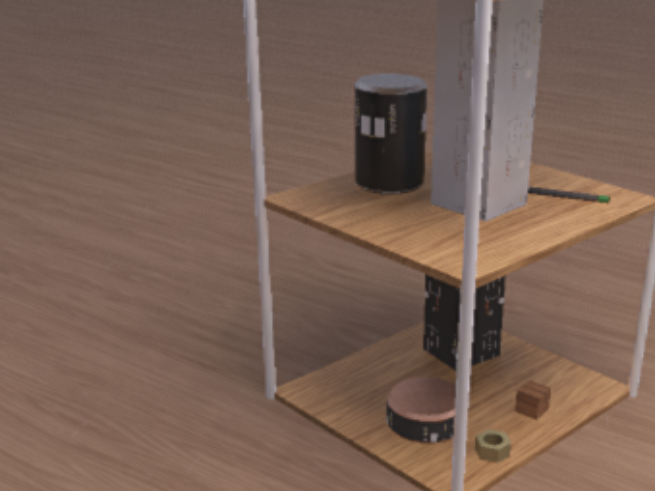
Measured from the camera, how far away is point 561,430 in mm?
938

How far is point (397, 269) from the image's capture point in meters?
1.36

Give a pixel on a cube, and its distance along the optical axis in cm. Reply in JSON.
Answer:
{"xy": [532, 399], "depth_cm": 95.2}

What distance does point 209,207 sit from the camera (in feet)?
5.30

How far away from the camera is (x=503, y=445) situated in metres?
0.89

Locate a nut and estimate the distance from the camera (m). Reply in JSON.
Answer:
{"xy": [493, 445], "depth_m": 0.887}

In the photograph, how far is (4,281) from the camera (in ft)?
4.40

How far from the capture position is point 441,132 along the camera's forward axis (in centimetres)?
88.3

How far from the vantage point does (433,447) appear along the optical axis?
36.06 inches

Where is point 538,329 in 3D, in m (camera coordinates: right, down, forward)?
(0.278, 0.110, 1.169)

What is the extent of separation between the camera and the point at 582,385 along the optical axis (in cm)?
102.0

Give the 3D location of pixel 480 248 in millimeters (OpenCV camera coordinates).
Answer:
(138, 3, 810)
